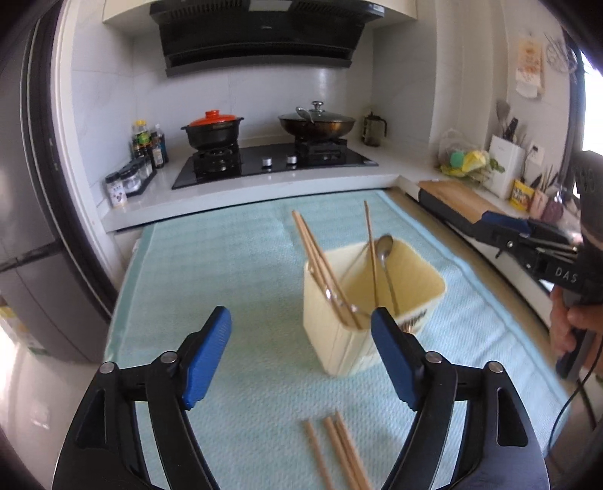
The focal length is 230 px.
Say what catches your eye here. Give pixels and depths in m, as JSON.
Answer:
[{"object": "pale green woven mat", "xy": [234, 271], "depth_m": 0.453}, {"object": "spoon", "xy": [384, 250], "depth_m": 0.326}, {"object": "lidded wok", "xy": [316, 124], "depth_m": 0.758}, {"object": "orange-lidded pot", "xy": [212, 130], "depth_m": 0.712}, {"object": "cream utensil holder", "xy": [358, 339], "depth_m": 0.214}]

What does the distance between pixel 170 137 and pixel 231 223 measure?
744mm

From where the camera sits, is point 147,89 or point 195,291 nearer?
point 195,291

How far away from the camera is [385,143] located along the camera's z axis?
1.09 m

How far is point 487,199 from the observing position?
65.0 centimetres

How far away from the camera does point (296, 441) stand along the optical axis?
0.21 m

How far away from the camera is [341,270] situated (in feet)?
1.07

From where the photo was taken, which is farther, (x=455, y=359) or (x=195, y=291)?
(x=195, y=291)

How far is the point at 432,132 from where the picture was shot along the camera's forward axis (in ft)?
2.56

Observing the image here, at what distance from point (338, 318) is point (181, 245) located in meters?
0.45

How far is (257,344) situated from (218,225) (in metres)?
0.36

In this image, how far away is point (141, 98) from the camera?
0.75 m

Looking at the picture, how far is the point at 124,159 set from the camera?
2.320 ft

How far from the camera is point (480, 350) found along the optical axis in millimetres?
287

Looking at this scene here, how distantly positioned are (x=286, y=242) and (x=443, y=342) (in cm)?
38.9

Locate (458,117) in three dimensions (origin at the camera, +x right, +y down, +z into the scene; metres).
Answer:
(0.724, -0.601, 0.749)

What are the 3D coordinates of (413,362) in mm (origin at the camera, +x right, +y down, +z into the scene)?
(43, 42, 72)

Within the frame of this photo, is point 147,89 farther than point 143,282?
Yes
